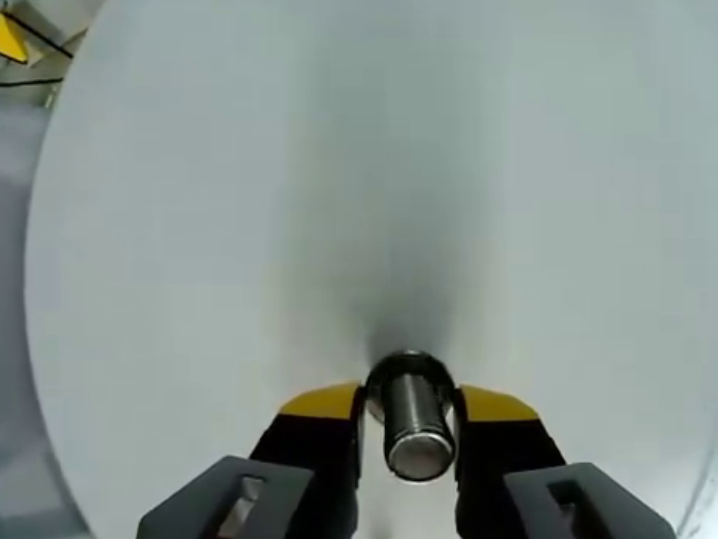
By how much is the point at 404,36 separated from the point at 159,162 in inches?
5.97

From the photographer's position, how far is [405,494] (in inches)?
5.37

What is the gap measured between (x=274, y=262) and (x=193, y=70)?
0.13 metres

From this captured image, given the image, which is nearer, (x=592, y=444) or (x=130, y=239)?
(x=592, y=444)

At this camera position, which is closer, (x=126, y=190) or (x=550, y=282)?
(x=550, y=282)

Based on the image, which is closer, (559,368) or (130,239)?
(559,368)

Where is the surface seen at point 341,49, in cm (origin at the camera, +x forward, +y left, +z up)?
(14.7, 1.2, 11.6)

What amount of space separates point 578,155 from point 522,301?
82 millimetres

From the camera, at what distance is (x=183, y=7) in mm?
162

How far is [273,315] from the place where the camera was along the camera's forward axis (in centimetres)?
14.5

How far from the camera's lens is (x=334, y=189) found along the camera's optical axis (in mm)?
144

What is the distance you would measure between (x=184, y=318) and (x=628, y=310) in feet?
0.74

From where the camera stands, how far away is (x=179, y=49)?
0.16 meters

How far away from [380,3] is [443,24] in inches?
1.55

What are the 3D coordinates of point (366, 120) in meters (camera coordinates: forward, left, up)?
(0.144, -0.003, 0.070)

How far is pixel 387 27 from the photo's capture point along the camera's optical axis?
0.477 ft

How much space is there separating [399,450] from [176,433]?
5.65 inches

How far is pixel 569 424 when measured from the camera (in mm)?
129

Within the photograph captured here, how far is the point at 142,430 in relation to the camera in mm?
152

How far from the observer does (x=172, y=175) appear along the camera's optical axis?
0.15 meters

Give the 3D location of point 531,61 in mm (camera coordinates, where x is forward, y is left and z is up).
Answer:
(137, -93, 114)
